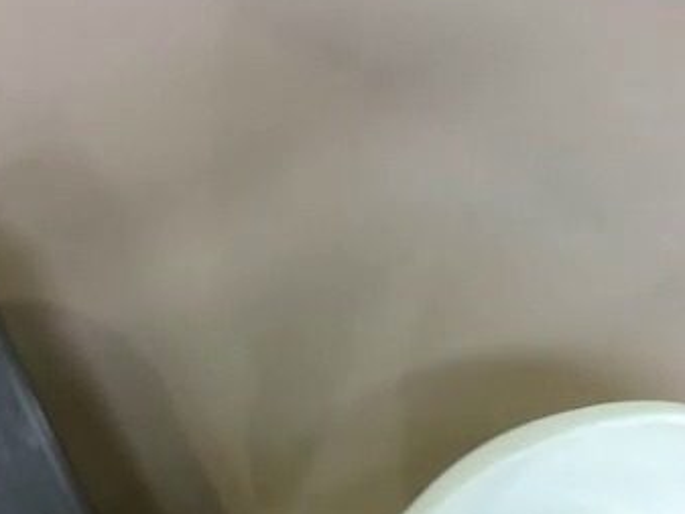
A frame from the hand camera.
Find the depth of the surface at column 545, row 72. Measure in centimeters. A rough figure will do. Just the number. 16
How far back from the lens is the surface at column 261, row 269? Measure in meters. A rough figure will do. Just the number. 0.16
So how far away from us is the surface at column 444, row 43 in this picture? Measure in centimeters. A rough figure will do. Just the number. 16
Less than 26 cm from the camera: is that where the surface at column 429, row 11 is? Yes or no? yes
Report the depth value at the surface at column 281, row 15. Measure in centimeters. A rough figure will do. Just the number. 16
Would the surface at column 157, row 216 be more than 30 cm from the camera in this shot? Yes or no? no
